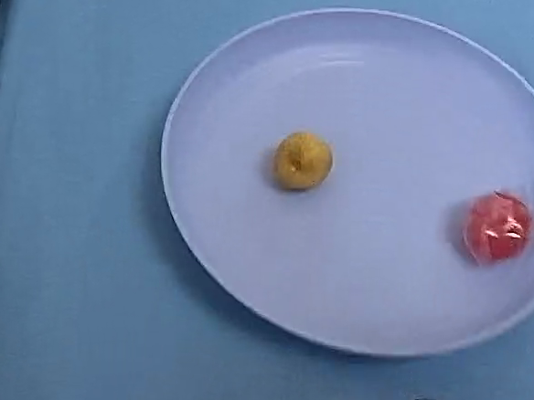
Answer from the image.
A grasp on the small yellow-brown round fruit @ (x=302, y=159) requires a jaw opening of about 28 mm.
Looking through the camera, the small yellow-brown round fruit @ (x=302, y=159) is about 306 mm away.
